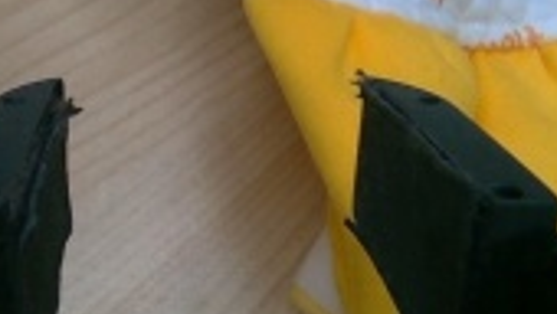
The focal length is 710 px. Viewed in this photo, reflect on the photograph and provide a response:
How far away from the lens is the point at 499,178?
0.264ft

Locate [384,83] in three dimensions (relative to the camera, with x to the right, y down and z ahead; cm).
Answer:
(1.4, -1.0, 10.2)

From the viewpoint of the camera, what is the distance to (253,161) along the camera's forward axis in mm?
176

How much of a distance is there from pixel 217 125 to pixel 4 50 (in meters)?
0.06

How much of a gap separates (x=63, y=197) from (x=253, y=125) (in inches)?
3.63

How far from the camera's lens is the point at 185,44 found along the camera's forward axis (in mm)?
188

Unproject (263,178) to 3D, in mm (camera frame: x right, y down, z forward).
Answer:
(-4, 5, 175)

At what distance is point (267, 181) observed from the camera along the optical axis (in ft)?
0.57

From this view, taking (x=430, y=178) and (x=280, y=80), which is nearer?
(x=430, y=178)

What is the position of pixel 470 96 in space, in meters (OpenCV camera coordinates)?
(0.043, -0.015, 0.176)

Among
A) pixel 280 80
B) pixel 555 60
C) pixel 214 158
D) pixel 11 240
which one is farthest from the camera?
pixel 555 60

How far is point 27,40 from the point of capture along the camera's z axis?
7.01 inches

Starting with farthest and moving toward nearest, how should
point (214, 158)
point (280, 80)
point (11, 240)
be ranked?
point (214, 158) → point (280, 80) → point (11, 240)

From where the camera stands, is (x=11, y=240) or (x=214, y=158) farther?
(x=214, y=158)

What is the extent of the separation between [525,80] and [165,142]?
0.09 m

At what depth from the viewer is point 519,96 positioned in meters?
0.19

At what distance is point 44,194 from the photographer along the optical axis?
0.08 metres

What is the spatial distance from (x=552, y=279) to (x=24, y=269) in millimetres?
54

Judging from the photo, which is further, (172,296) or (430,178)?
(172,296)

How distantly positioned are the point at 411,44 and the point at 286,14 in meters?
0.03

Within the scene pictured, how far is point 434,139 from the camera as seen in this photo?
8.8cm

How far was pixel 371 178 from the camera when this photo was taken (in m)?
0.10
